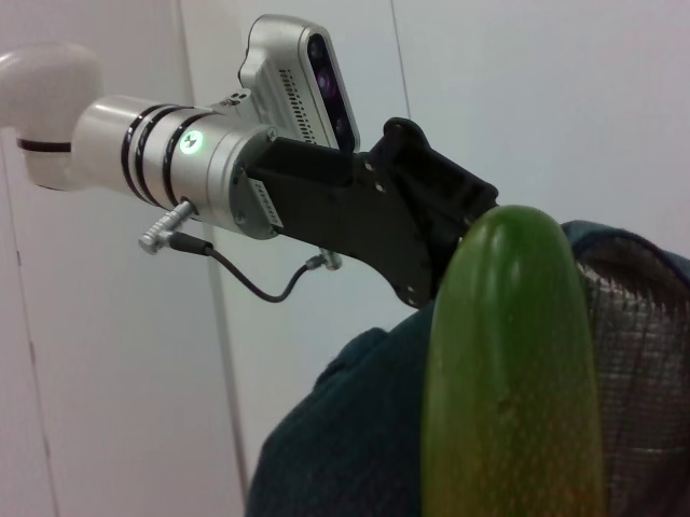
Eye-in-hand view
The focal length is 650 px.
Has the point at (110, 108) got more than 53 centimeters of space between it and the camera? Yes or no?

no

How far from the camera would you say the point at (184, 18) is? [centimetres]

Around 116.0 centimeters.

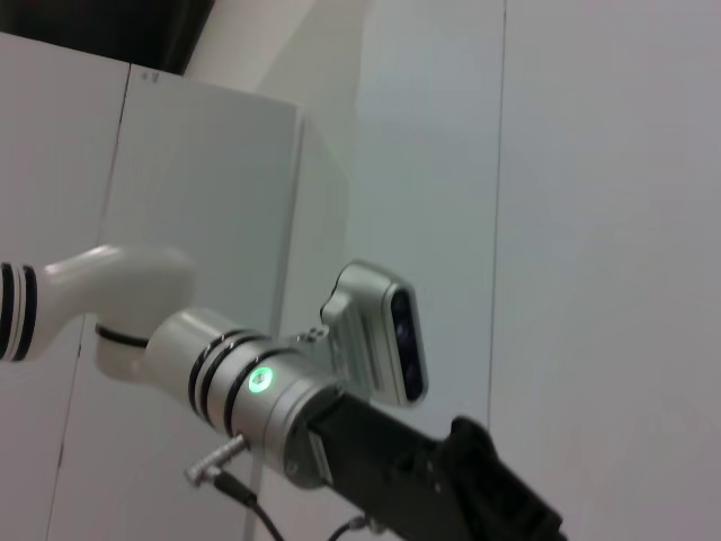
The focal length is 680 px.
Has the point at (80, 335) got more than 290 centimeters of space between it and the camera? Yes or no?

no

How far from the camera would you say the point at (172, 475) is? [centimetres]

Around 117.3 centimeters.

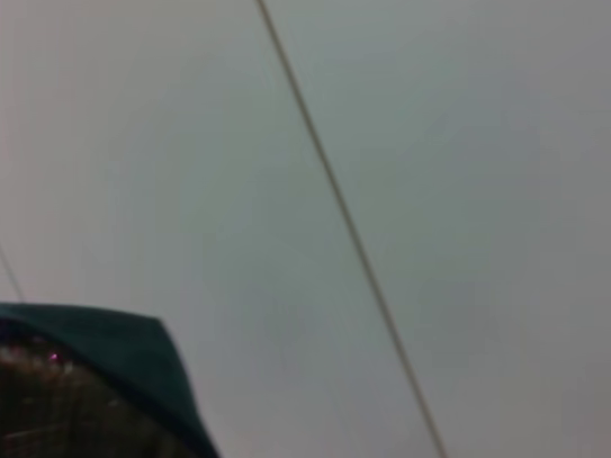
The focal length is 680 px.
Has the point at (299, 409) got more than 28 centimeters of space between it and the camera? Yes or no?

yes

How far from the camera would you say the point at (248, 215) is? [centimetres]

Around 41.4 centimeters.

